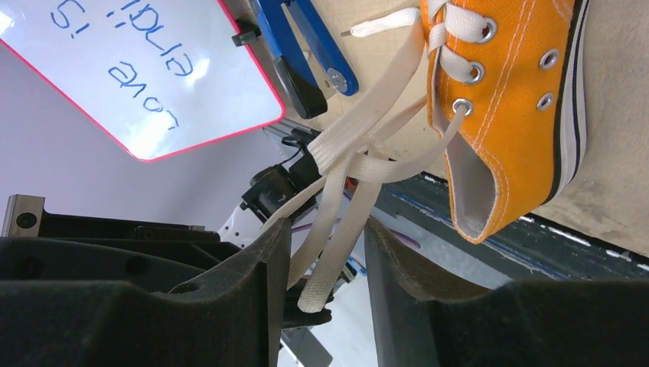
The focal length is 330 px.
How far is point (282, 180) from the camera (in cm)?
47.7
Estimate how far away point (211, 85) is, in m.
0.46
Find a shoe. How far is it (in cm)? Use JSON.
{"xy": [510, 73], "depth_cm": 13.0}
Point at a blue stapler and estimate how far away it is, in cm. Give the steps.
Pixel: (289, 61)
Endpoints: (273, 62), (330, 34)
Apparent size = √((330 − 273)² + (62 − 34)²) = 64 px
True size ≈ 5.9 cm
Distance from the camera = focal length × true size / apparent size = 330 × 5.9 / 64 = 30.4 cm
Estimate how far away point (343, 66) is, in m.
0.32
